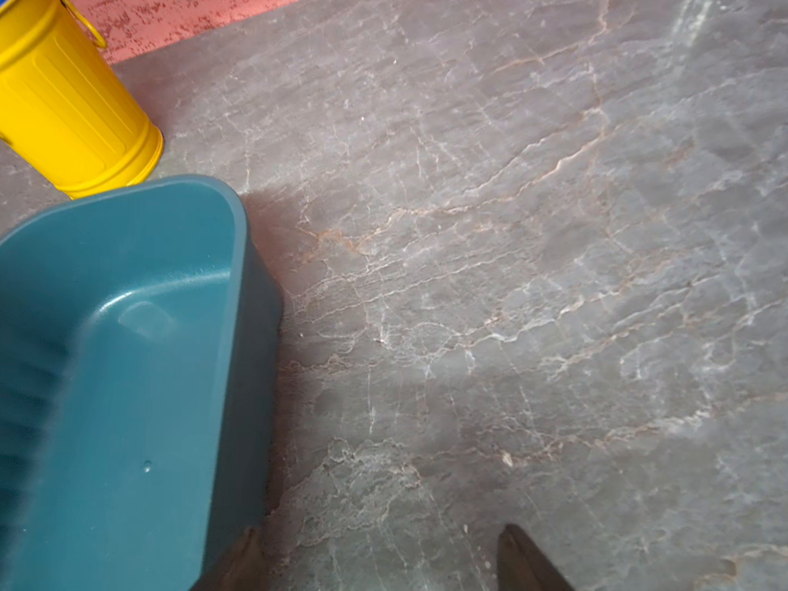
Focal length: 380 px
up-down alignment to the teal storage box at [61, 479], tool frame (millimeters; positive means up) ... -71
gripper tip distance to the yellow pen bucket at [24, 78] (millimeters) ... 326
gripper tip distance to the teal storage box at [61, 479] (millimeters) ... 205
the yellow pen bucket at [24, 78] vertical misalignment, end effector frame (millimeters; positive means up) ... 114
